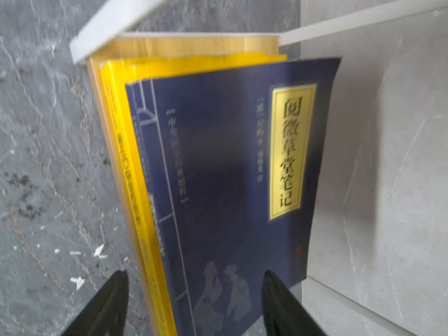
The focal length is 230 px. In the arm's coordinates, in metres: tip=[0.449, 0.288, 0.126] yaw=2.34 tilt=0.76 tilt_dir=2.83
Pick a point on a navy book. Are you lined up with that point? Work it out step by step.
Navy book: at (219, 177)
Spot straight below the gripper: (100, 204)
Gap right in the picture ≈ 0.038 m
Gap up in the picture ≈ 0.031 m
Picture right, in the arm's axes = (cos(yaw), sin(yaw)) = (cos(2.34), sin(2.34)) = (-0.696, 0.718)
Picture up, in the arm's axes = (-sin(yaw), cos(yaw)) = (-0.718, -0.696)
Move = gap right × picture right + gap up × picture up = 0.038 × (-0.696, 0.718) + 0.031 × (-0.718, -0.696) = (-0.049, 0.006) m
Goal = tip + move = (0.449, 0.288) + (-0.049, 0.006) = (0.400, 0.294) m
Length of the move = √((-0.049)² + 0.006²) = 0.049 m
Lined up (within 0.02 m)? 0.049 ≥ 0.02, so no
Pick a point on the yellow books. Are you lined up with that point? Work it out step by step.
Yellow books: at (124, 145)
Spot straight below the gripper: (100, 204)
Gap right in the picture ≈ 0.001 m
Gap up in the picture ≈ 0.048 m
Picture right, in the arm's axes = (cos(yaw), sin(yaw)) = (cos(2.34), sin(2.34)) = (-0.696, 0.718)
Picture up, in the arm's axes = (-sin(yaw), cos(yaw)) = (-0.718, -0.696)
Move = gap right × picture right + gap up × picture up = 0.001 × (-0.696, 0.718) + 0.048 × (-0.718, -0.696) = (-0.035, -0.033) m
Goal = tip + move = (0.449, 0.288) + (-0.035, -0.033) = (0.414, 0.255) m
Length of the move = √((-0.035)² + (-0.033)²) = 0.048 m
Lined up (within 0.02 m)? 0.048 ≥ 0.02, so no
